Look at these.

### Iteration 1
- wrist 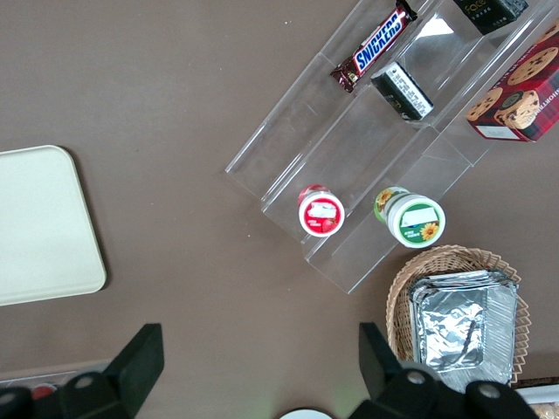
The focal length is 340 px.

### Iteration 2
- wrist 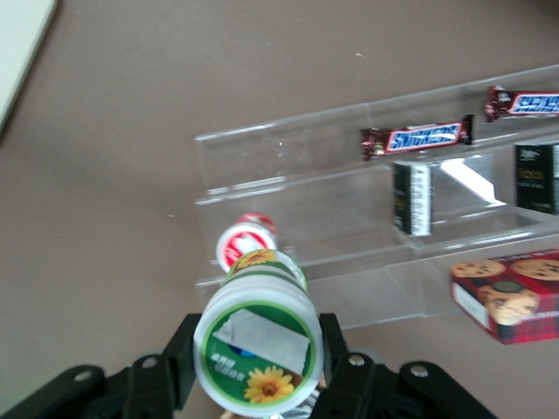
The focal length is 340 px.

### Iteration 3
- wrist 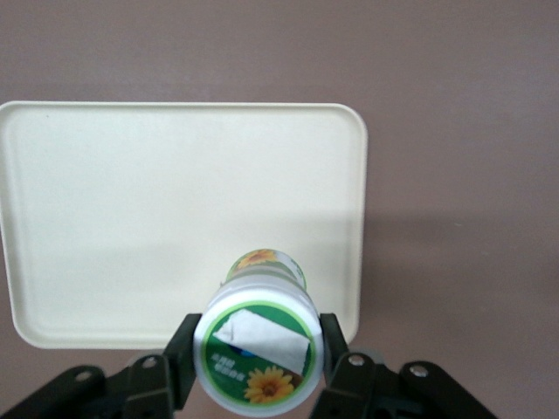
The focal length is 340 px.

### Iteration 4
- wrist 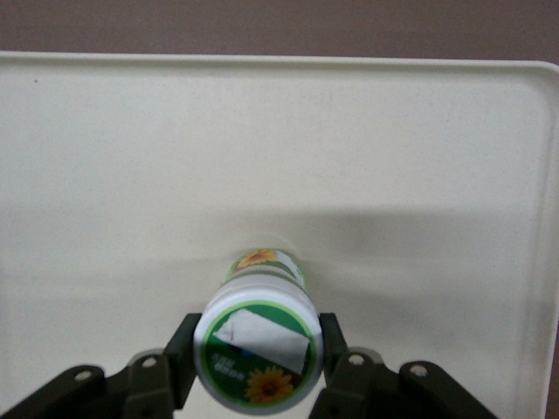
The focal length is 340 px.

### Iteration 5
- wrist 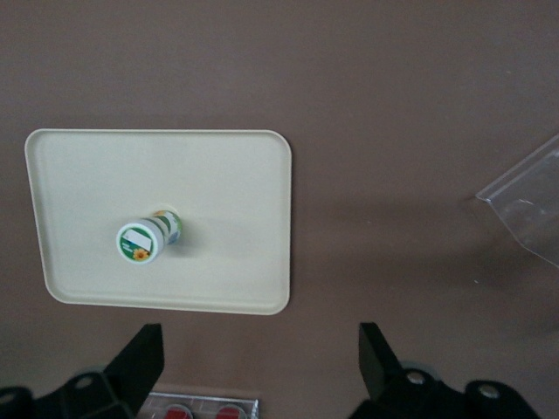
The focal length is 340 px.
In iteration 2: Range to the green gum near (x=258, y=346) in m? 0.133
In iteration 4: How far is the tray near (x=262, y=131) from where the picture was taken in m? 0.209
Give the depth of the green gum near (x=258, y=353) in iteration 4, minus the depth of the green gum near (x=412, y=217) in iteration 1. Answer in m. -0.210
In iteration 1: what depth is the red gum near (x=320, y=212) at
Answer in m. 0.405
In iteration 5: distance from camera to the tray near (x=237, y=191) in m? 0.474
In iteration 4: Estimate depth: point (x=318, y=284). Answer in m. 0.223
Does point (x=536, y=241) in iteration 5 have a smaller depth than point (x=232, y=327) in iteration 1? Yes.
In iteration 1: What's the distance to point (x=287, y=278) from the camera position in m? 0.614
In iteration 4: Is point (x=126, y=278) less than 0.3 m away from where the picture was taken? Yes.
